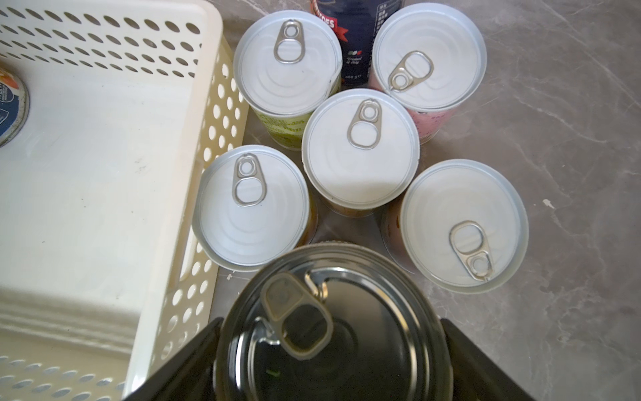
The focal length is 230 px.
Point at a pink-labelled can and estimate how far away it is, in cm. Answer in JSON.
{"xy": [430, 53], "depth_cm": 15.2}
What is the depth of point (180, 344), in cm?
14.3
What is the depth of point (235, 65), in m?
0.153
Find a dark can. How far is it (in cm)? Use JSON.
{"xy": [355, 18], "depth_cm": 15.1}
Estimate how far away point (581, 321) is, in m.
0.183
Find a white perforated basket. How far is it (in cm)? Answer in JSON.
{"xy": [123, 67], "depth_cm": 20.8}
